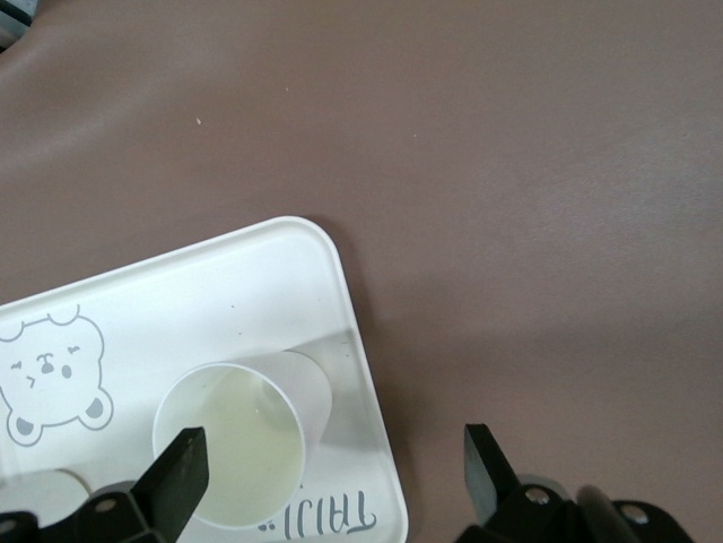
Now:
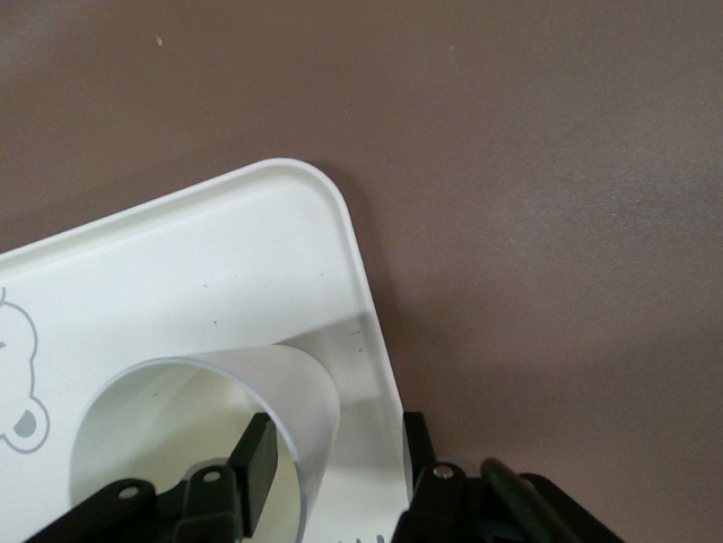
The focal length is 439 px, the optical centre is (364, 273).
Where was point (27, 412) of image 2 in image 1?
[96, 399]
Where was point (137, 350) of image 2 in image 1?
[180, 353]
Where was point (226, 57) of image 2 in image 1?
[248, 136]
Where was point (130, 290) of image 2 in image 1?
[175, 308]
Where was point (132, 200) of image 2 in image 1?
[177, 241]
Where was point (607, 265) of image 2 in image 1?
[522, 296]
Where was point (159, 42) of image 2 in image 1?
[199, 122]
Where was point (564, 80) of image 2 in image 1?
[494, 163]
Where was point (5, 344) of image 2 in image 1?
[79, 348]
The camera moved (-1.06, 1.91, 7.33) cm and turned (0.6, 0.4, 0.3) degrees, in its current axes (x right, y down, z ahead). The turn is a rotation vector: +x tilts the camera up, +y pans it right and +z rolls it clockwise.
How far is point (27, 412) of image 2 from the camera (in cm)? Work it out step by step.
Same point in image 1: (96, 399)
Lens distortion: small
With the camera's turn undone = (96, 399) rotated by (-0.6, -0.4, -0.3) degrees = (92, 406)
Parallax in x = 92 - 27 = 65 px
Pixels from centre = 92 - 364 = -272 px
Depth = (focal length * move right - pixels from centre * move ahead) / parallax = (439 * (-1.06) - (-272) * 7.33) / 65 = (-465.34 - (-1993.76)) / 65 = 1528.42 / 65 = 23.5 cm
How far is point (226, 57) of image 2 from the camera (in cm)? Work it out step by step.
Same point in image 1: (248, 136)
Lens distortion: small
With the camera's turn undone = (248, 136) rotated by (-0.6, -0.4, -0.3) degrees = (244, 141)
Parallax in y = 141 - 57 = 84 px
Pixels from centre = 141 - 273 = -132 px
Depth = (focal length * move down - pixels from centre * move ahead) / parallax = (439 * 1.91 - (-132) * 7.33) / 84 = (838.49 - (-967.56)) / 84 = 1806.05 / 84 = 21.5 cm
